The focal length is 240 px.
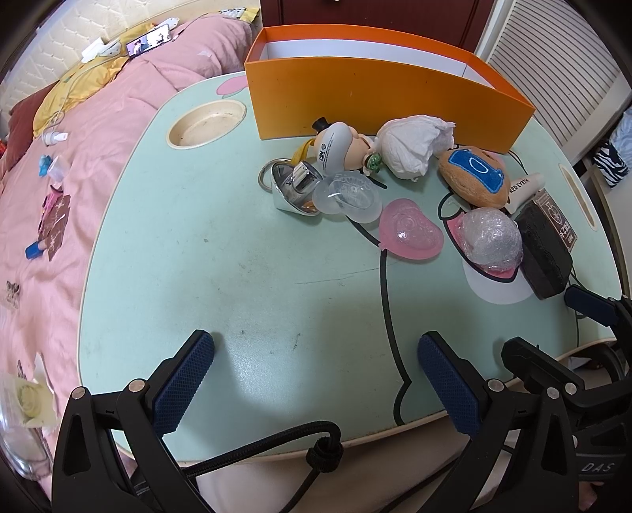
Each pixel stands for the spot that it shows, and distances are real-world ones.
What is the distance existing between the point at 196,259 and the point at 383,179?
0.13m

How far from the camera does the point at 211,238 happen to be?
134 millimetres

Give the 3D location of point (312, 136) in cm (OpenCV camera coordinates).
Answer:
(-0.1, -9.6, 16.5)

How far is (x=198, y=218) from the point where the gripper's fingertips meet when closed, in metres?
0.10

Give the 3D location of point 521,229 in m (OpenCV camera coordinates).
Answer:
(0.131, -0.022, 0.111)

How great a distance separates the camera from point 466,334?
0.363ft

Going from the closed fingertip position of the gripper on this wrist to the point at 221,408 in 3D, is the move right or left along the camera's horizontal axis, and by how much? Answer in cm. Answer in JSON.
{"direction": "left", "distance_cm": 4.5}

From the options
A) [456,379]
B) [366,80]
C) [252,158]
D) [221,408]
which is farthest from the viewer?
[252,158]

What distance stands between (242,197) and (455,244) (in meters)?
0.14

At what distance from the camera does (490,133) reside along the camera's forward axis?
0.14 m

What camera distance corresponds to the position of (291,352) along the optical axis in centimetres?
11.1

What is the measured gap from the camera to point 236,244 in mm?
132

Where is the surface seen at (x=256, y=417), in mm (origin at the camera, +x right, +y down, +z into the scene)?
(-27, 73, 98)

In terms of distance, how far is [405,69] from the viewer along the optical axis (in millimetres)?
107

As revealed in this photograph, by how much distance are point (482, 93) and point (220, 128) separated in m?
0.22

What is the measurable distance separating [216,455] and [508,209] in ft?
0.80

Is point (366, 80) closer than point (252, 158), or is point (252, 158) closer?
point (366, 80)

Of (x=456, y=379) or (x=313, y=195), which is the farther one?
(x=313, y=195)

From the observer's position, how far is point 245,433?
0.308 ft

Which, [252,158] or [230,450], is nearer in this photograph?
[230,450]

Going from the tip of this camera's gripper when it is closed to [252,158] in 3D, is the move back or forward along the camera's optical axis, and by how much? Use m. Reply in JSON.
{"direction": "forward", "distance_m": 0.027}

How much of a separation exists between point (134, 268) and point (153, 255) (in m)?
0.02

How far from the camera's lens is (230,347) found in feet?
0.36

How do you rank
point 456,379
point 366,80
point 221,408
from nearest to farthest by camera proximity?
point 456,379 < point 221,408 < point 366,80

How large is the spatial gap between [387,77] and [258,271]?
0.475ft

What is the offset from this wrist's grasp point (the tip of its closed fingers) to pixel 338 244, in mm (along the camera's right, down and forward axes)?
(14, -46, 1)

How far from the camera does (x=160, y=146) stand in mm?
171
